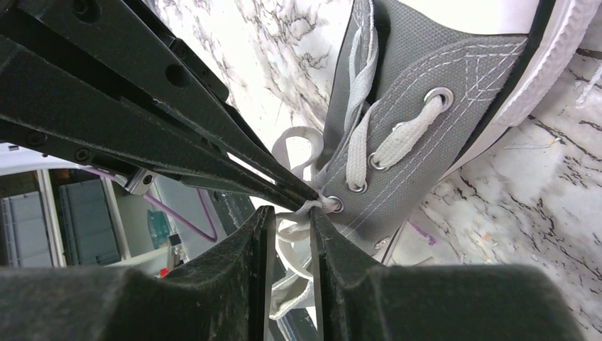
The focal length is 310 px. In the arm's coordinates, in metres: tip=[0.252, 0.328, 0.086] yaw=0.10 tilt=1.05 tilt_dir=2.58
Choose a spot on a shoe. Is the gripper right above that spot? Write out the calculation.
Shoe: pixel (450, 65)
Where the gripper would land: (390, 180)
Gap right in the picture ≈ 0.056 m
Gap up in the picture ≈ 0.066 m
Picture right, in the arm's axes = (cos(yaw), sin(yaw)) = (cos(0.10), sin(0.10)) = (0.995, 0.100)
Picture up, in the arm's axes = (-sin(yaw), cos(yaw)) = (-0.100, 0.995)
Move = gap right · picture right + gap up · picture up = 0.056 · (0.995, 0.100) + 0.066 · (-0.100, 0.995) = (0.049, 0.071) m
Goal = tip + move = (0.252, 0.328) + (0.049, 0.071) = (0.301, 0.399) m
Length of the move = √(0.049² + 0.071²) = 0.086 m
Lined up (within 0.02 m)? 0.086 ≥ 0.02, so no
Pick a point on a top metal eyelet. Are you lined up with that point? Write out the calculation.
Top metal eyelet: pixel (439, 91)
Where the gripper would land: (390, 180)
Gap right in the picture ≈ 0.053 m
Gap up in the picture ≈ 0.057 m
Picture right, in the arm's axes = (cos(yaw), sin(yaw)) = (cos(0.10), sin(0.10)) = (0.995, 0.100)
Picture up, in the arm's axes = (-sin(yaw), cos(yaw)) = (-0.100, 0.995)
Move = gap right · picture right + gap up · picture up = 0.053 · (0.995, 0.100) + 0.057 · (-0.100, 0.995) = (0.047, 0.062) m
Goal = tip + move = (0.252, 0.328) + (0.047, 0.062) = (0.299, 0.390) m
Length of the move = √(0.047² + 0.062²) = 0.078 m
Lined up (within 0.02 m)? 0.078 ≥ 0.02, so no
